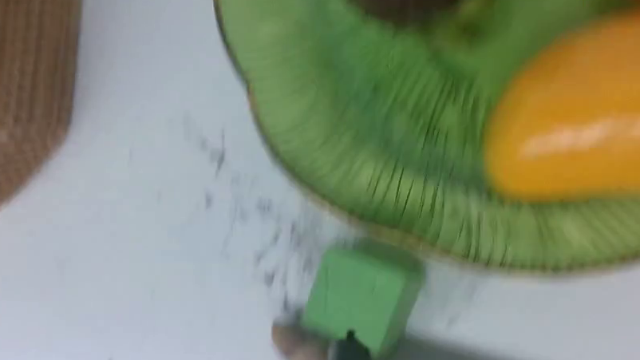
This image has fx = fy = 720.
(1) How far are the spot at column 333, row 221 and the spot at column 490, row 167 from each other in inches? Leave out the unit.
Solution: 3.3
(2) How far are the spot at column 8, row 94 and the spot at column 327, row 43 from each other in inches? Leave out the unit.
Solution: 5.8
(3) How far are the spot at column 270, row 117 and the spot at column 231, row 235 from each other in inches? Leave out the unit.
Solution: 2.8
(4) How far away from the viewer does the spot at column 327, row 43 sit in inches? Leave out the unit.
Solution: 13.1
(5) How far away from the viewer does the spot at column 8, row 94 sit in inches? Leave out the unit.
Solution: 12.9
